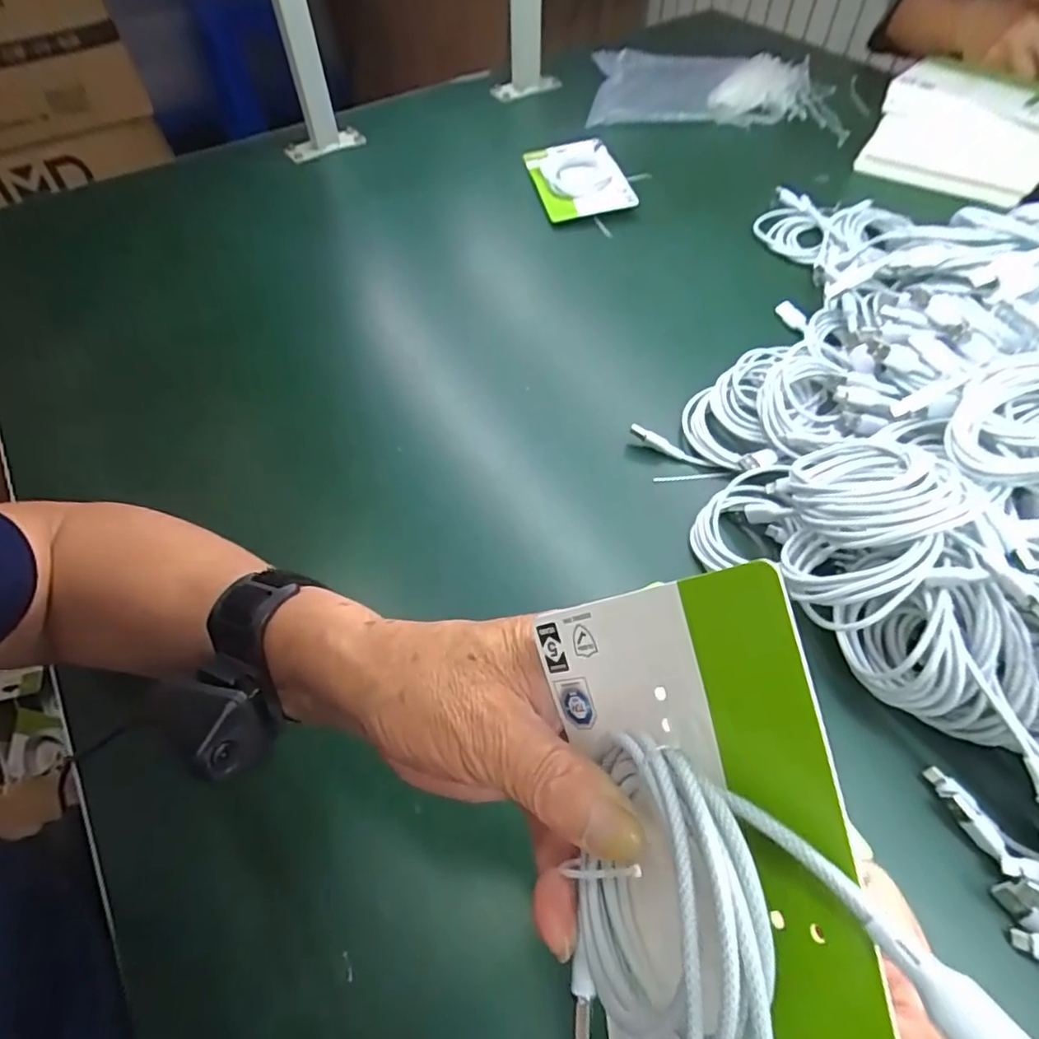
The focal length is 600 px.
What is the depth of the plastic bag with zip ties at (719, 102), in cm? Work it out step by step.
Endpoints: (587, 115), (847, 133)
Actual span: about 35.1 cm
Apparent span = sqrt((847 - 587)^2 + (133 - 115)^2) = 261 px
Depth = focal length * actual span / apparent span = 600 * 35.1 / 261 = 80.7 cm
